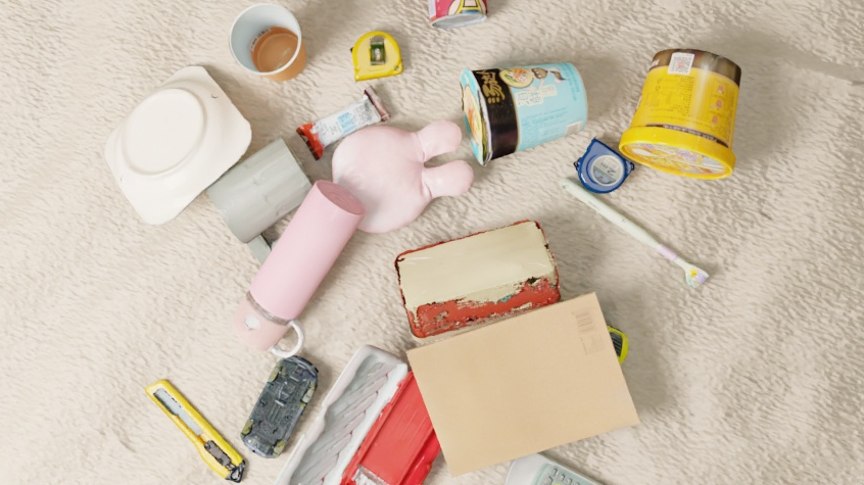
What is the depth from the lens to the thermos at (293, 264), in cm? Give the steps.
Opposite edges: (346, 189), (247, 342)
Physical span parallel to the image plane ~ 20.1 cm
Apparent span = sqrt((346 - 247)**2 + (342 - 189)**2) = 182 px
Focal length ~ 940 px
Depth = focal length * physical span / apparent span = 940 * 20.1 / 182 = 103.8 cm
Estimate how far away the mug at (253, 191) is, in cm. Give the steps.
Opposite edges: (227, 228), (310, 153)
Physical span parallel to the image plane ~ 12.7 cm
Apparent span = sqrt((310 - 227)**2 + (228 - 153)**2) = 112 px
Depth = focal length * physical span / apparent span = 940 * 12.7 / 112 = 106.6 cm
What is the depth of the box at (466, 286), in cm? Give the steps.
Opposite edges: (401, 298), (554, 258)
Physical span parallel to the image plane ~ 17.1 cm
Apparent span = sqrt((554 - 401)**2 + (298 - 258)**2) = 158 px
Depth = focal length * physical span / apparent span = 940 * 17.1 / 158 = 101.7 cm
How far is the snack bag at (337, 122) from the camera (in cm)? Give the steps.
Opposite edges: (306, 144), (381, 100)
Physical span parallel to the image plane ~ 10.0 cm
Apparent span = sqrt((381 - 306)**2 + (144 - 100)**2) = 87 px
Depth = focal length * physical span / apparent span = 940 * 10.0 / 87 = 108.0 cm
